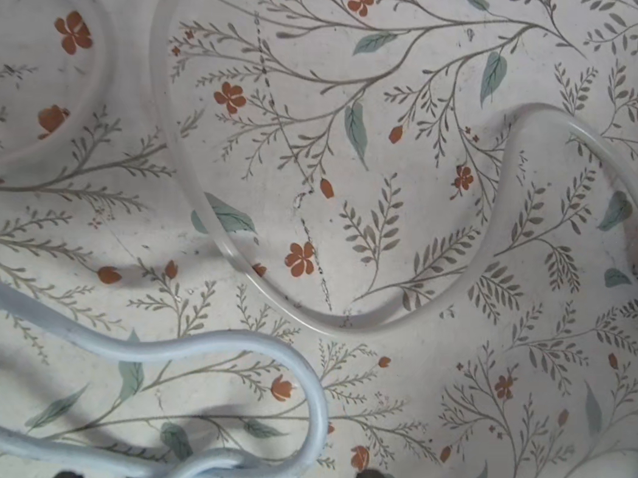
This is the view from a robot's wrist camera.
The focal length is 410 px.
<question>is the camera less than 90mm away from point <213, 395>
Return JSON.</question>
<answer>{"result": false}</answer>
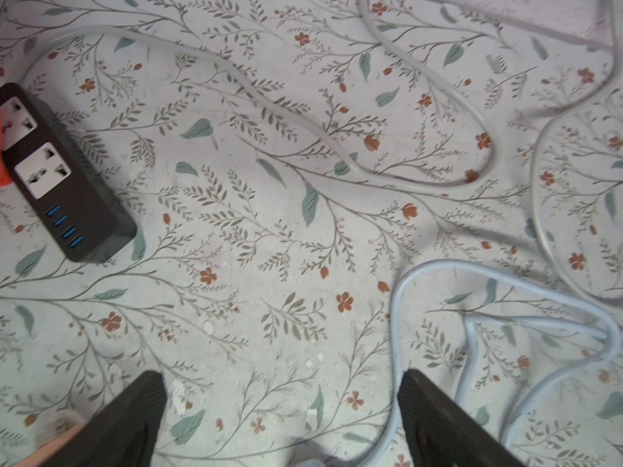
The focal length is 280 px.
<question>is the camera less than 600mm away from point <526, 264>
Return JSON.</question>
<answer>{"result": true}</answer>
